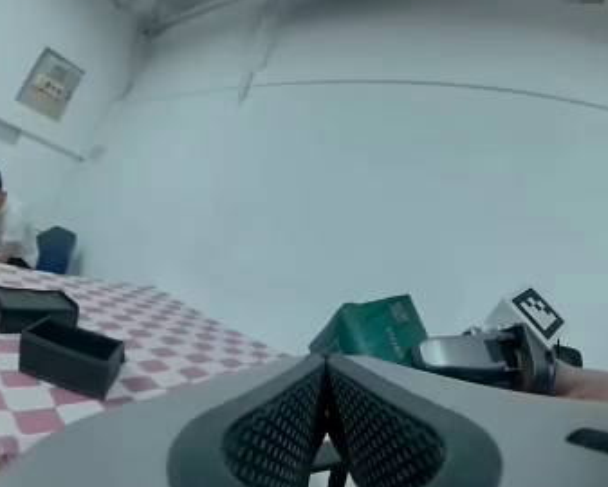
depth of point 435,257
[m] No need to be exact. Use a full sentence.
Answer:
The distance between the lens and point 435,257 is 1.01 metres.
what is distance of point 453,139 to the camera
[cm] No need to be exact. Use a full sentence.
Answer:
Point 453,139 is at a depth of 103 centimetres.
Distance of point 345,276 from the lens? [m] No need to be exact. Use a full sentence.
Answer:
From the lens, point 345,276 is about 1.13 metres away.
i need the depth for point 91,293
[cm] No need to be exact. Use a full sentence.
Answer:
From where the picture was taken, point 91,293 is about 103 centimetres away.
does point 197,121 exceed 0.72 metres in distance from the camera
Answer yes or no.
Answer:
yes
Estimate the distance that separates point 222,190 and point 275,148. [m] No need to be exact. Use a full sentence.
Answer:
The distance separating point 222,190 and point 275,148 is roughly 0.37 metres.
